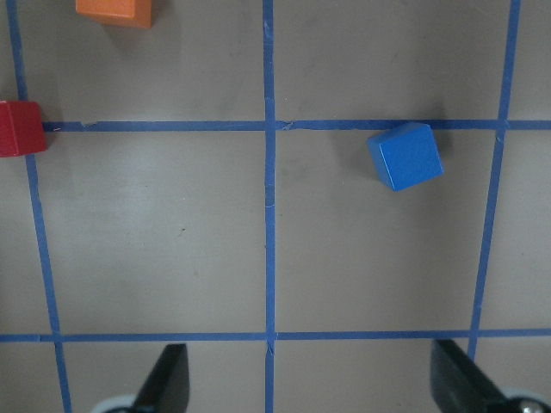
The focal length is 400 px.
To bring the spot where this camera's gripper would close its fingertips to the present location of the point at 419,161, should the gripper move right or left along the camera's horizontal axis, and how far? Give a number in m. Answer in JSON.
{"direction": "right", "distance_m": 0.118}

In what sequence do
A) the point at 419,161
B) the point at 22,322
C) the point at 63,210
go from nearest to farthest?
the point at 419,161, the point at 63,210, the point at 22,322

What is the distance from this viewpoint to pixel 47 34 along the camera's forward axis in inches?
15.10

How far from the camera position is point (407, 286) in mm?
452

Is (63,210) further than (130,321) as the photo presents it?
No

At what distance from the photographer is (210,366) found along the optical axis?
18.64 inches

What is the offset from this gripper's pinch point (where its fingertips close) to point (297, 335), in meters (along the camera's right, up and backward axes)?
(0.012, -0.093, -0.305)

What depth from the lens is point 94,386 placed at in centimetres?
47.8

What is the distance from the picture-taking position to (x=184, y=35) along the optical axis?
38.6 centimetres

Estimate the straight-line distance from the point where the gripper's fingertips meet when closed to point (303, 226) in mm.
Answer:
277

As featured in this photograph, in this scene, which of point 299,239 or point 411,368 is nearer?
point 299,239

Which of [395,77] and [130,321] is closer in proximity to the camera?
[395,77]

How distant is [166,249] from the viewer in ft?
1.437

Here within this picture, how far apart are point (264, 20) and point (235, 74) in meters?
0.058

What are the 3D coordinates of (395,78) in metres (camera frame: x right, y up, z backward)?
(0.118, 0.127, -0.398)

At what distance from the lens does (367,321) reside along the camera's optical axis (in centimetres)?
46.2

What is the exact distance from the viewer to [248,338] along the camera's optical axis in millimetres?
465

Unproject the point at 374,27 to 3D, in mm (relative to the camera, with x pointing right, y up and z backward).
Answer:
(94, 173, -387)

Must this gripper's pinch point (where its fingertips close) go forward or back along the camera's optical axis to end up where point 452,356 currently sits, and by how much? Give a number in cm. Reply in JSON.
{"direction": "back", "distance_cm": 3.1}

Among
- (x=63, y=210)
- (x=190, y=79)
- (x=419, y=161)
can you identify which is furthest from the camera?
(x=63, y=210)

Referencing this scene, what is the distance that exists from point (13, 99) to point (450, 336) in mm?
539

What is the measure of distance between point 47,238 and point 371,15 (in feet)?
1.334

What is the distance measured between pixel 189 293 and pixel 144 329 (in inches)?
2.79

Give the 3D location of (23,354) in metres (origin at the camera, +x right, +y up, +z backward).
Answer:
(-0.297, -0.174, -0.466)

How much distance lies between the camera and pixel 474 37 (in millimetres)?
390

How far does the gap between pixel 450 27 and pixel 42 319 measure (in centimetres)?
53.6

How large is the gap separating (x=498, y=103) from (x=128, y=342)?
0.480m
